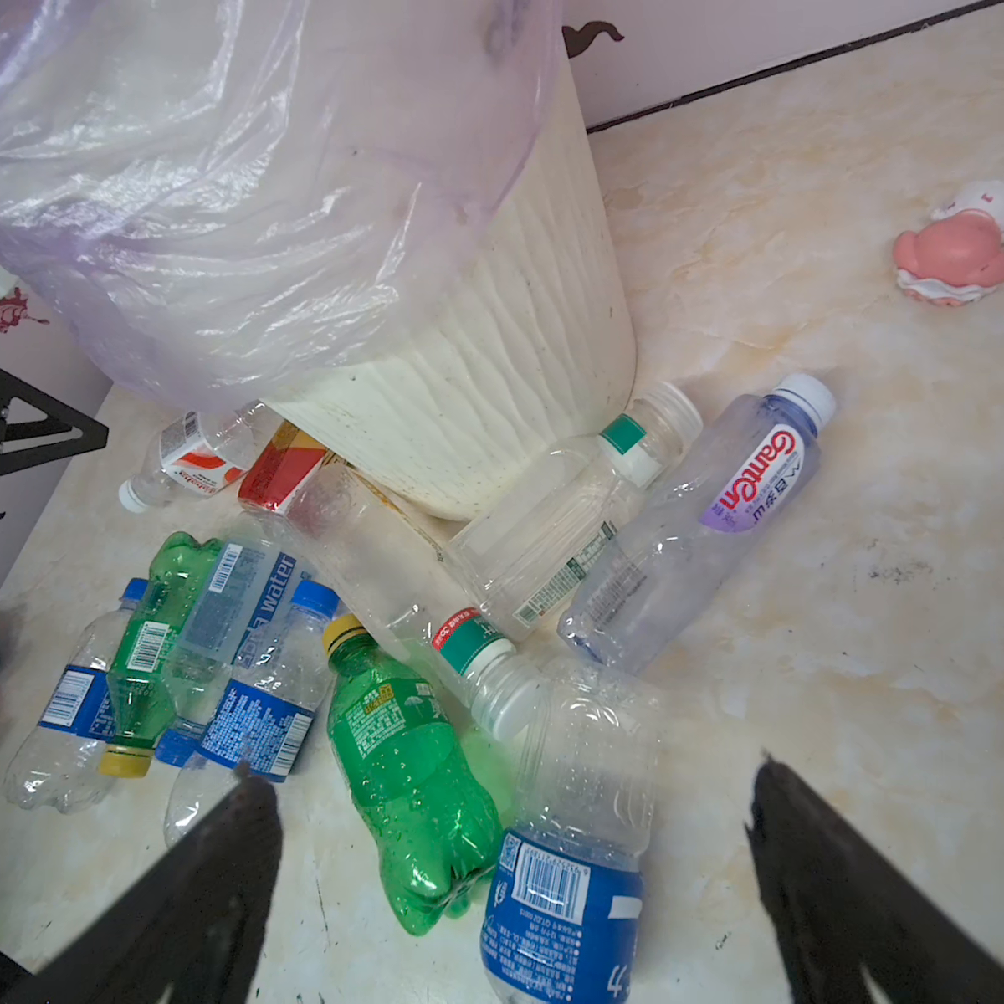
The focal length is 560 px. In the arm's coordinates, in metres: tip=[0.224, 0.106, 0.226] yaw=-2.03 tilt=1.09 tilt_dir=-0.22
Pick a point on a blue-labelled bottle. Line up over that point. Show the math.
Blue-labelled bottle: pixel (569, 886)
Spot straight below the gripper: (713, 853)
Gap right in the image ≈ -0.050 m
Gap up in the image ≈ -0.012 m
Image right, in the arm's axes = (cos(yaw), sin(yaw)) = (cos(-2.03), sin(-2.03)) = (-0.443, -0.896)
Image up, in the arm's axes = (-sin(yaw), cos(yaw)) = (0.896, -0.443)
Move = gap right * image right + gap up * image up = -0.050 * (-0.443, -0.896) + (-0.012) * (0.896, -0.443) = (0.011, 0.050) m
New position = tip + move = (0.224, 0.106) + (0.011, 0.050) = (0.235, 0.156) m
Length of the move = sqrt(0.011^2 + 0.050^2) = 0.051 m
Lined up already (within 0.02 m)? 0.051 >= 0.02, so no
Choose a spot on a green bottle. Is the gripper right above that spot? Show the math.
Green bottle: pixel (412, 782)
Spot straight below the gripper: (713, 853)
Gap right in the image ≈ -0.133 m
Gap up in the image ≈ 0.027 m
Image right, in the arm's axes = (cos(yaw), sin(yaw)) = (cos(-2.03), sin(-2.03)) = (-0.443, -0.896)
Image up, in the arm's axes = (-sin(yaw), cos(yaw)) = (0.896, -0.443)
Move = gap right * image right + gap up * image up = -0.133 * (-0.443, -0.896) + 0.027 * (0.896, -0.443) = (0.083, 0.107) m
New position = tip + move = (0.224, 0.106) + (0.083, 0.107) = (0.307, 0.213) m
Length of the move = sqrt(0.083^2 + 0.107^2) = 0.135 m
Lined up (within 0.02 m)? 0.135 >= 0.02, so no
